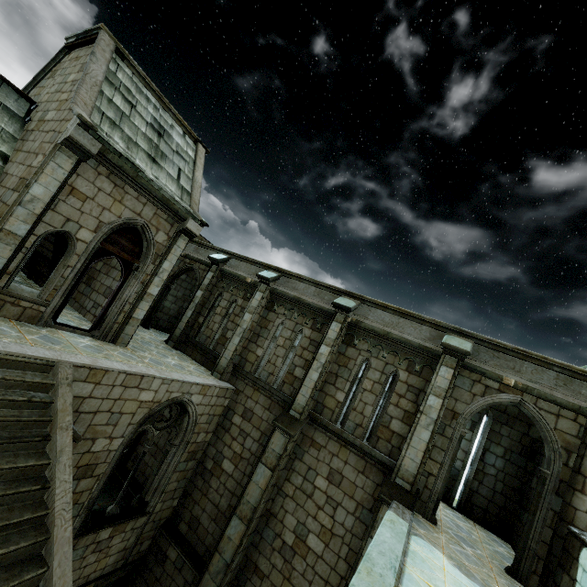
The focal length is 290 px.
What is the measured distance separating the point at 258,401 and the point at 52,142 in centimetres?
979

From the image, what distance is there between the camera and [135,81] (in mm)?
9484

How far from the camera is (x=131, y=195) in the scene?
849 centimetres

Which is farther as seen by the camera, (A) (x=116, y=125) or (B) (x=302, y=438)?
(B) (x=302, y=438)

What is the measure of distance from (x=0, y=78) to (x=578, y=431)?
59.0ft

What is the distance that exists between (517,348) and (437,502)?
186 inches

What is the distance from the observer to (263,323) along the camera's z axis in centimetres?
1230

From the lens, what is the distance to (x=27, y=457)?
16.5 feet

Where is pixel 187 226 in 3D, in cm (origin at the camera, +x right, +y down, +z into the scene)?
(-357, -227, 988)

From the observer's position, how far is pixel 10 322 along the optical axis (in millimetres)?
6941

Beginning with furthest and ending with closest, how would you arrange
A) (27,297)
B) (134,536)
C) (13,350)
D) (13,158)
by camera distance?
(134,536)
(13,158)
(27,297)
(13,350)

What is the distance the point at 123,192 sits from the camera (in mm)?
8289

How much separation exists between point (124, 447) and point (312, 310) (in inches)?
288

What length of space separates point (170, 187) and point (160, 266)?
2662 millimetres

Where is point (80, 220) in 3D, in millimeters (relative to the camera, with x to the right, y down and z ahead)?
(-5571, -1905, 7668)

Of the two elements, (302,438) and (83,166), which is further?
(302,438)

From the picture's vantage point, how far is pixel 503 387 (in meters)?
8.09

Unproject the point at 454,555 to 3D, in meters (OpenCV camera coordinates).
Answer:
(3.51, 5.71, 6.40)

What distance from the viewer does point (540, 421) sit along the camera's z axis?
7504 mm

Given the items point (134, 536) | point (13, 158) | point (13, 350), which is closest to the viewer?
point (13, 350)

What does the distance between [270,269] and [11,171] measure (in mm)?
8527

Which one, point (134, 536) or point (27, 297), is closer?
point (27, 297)

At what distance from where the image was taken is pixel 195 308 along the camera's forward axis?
44.7 feet
